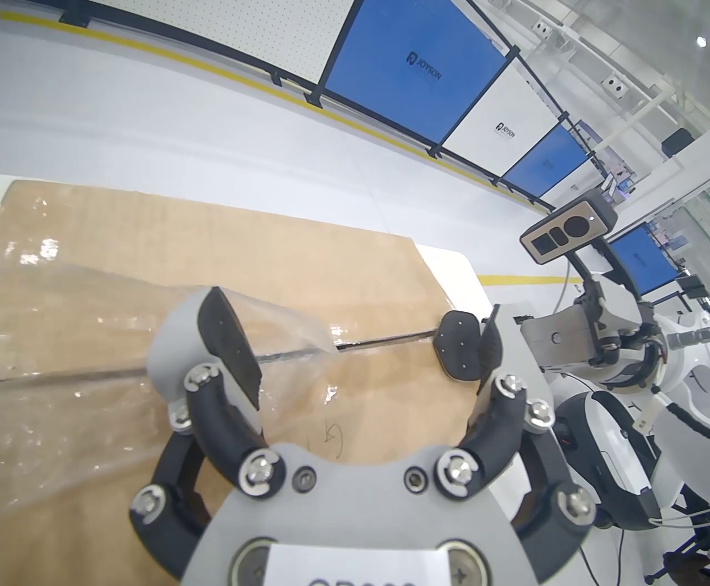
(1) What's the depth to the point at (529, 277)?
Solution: 256.5 cm
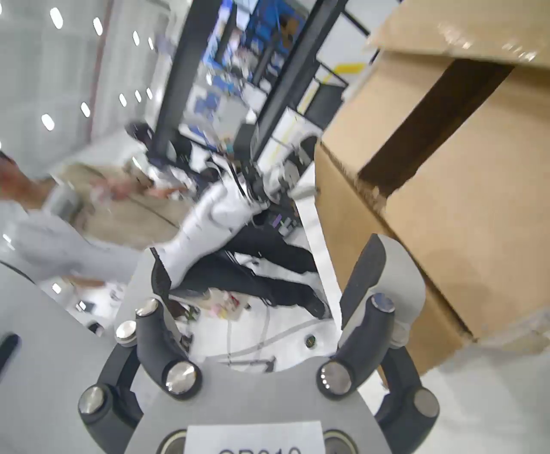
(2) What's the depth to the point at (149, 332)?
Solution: 6.8 cm
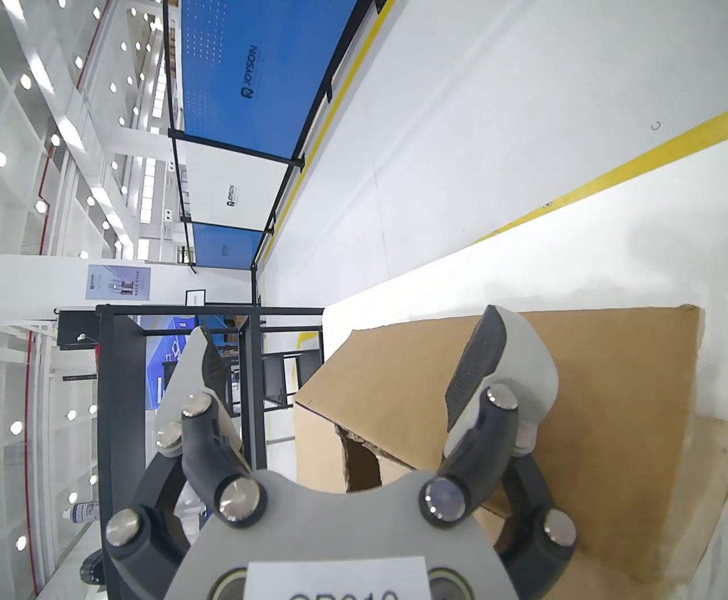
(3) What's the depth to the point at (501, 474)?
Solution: 6.3 cm
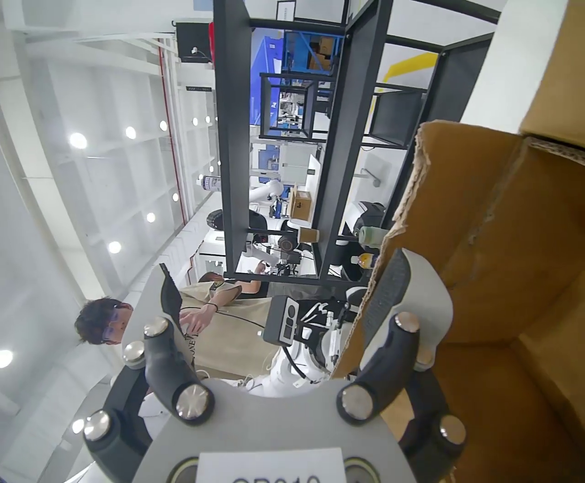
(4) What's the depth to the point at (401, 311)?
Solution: 7.5 cm
